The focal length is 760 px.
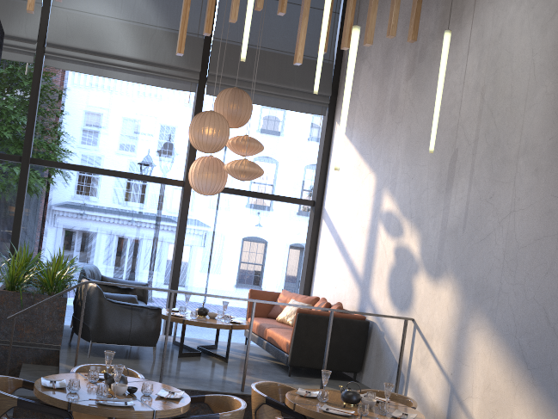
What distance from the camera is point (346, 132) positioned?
9.98m

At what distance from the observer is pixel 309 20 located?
1044 centimetres

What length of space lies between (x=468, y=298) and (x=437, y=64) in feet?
8.26

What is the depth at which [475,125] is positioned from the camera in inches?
270

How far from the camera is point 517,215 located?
6017 millimetres

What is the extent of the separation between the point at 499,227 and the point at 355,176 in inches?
132

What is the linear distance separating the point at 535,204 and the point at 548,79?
3.12ft

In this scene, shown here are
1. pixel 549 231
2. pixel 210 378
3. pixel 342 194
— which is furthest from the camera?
pixel 342 194

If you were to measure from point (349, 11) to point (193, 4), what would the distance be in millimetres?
3082

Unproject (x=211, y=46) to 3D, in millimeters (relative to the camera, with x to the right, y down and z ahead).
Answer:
(-892, -2133, 10049)

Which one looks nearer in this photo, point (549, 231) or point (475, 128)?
point (549, 231)

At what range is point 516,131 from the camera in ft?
20.4

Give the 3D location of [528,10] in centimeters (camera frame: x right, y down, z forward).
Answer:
(200, -159, 632)

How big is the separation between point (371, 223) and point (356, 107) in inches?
69.6

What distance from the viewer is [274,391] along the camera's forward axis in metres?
6.49

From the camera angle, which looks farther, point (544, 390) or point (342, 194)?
point (342, 194)

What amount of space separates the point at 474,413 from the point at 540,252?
1451 millimetres

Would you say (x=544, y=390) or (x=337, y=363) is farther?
(x=337, y=363)

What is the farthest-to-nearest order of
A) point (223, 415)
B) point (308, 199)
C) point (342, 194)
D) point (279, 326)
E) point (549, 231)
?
1. point (308, 199)
2. point (342, 194)
3. point (279, 326)
4. point (549, 231)
5. point (223, 415)

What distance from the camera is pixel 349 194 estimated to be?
9.54 meters

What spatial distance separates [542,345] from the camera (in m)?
5.46

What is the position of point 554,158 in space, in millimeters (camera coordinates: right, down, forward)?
(2003, -365, 5673)

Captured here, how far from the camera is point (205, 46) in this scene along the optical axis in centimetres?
1003
